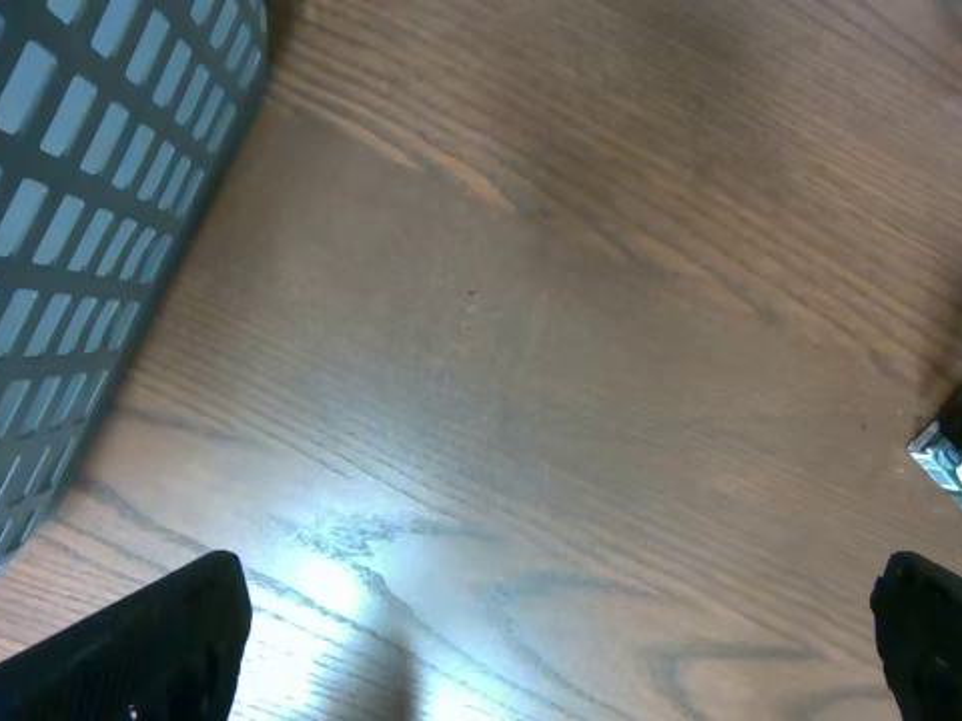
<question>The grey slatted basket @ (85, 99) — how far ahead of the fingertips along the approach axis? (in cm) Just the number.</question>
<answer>15.5</answer>
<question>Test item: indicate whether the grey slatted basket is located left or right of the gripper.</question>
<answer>left</answer>
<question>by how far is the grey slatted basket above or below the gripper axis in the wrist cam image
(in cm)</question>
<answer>5.7 up</answer>
